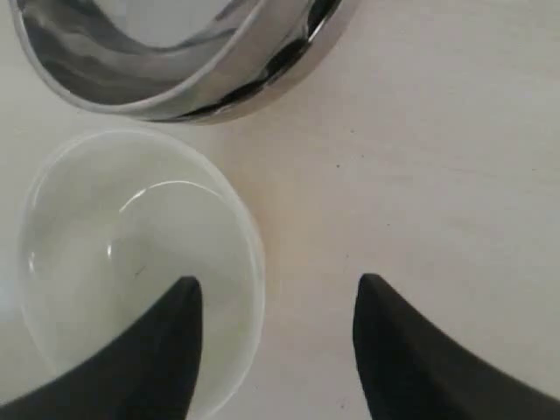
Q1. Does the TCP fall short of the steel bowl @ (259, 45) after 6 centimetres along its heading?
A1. no

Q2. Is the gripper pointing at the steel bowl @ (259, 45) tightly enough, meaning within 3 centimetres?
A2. no

